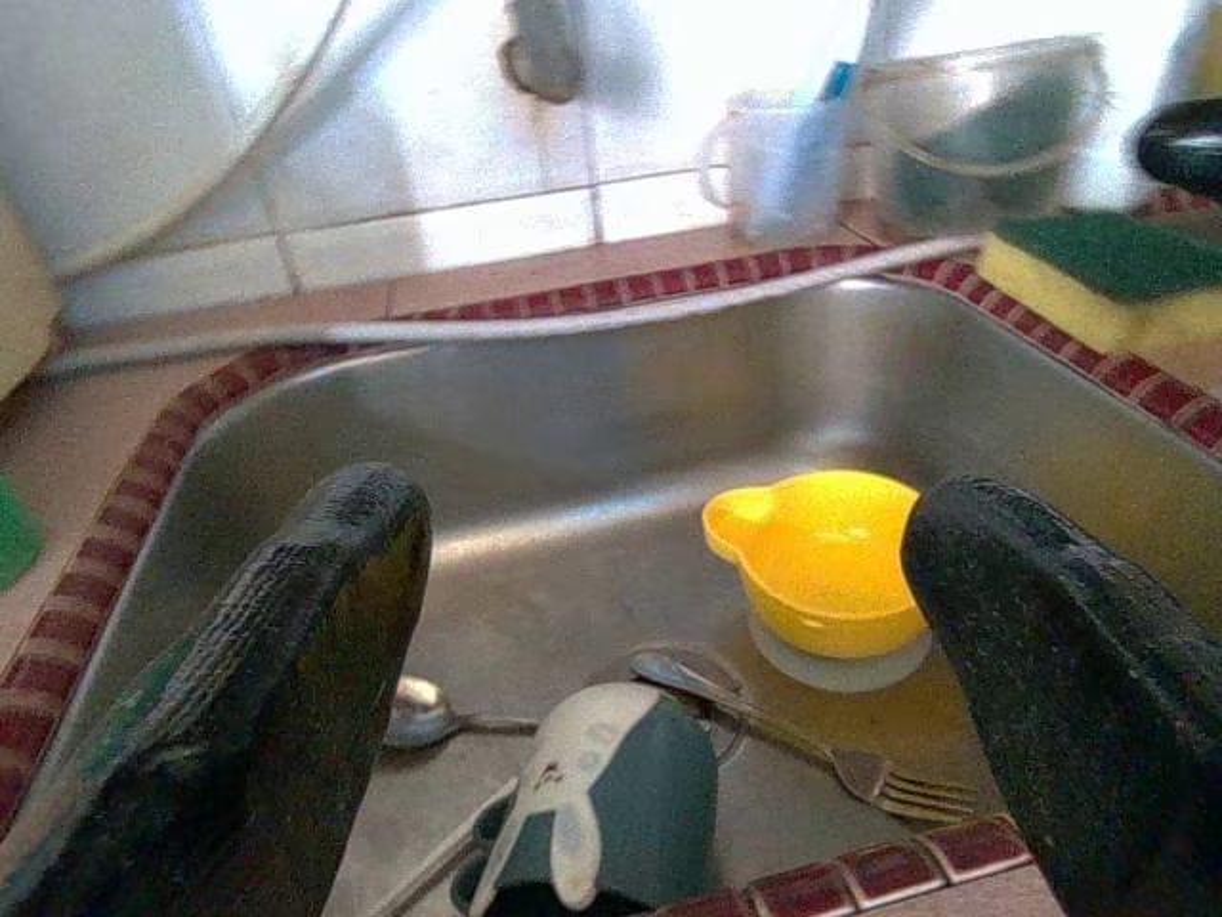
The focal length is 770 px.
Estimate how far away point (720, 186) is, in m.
0.471
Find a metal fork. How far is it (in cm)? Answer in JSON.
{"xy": [905, 793], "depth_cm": 33.2}
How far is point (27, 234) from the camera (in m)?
0.408
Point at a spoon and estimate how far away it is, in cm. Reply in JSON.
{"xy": [426, 721], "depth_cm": 36.6}
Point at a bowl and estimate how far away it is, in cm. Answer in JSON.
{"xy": [812, 539], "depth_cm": 41.6}
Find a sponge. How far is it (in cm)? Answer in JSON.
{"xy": [1121, 281], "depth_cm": 32.0}
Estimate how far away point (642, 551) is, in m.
0.464
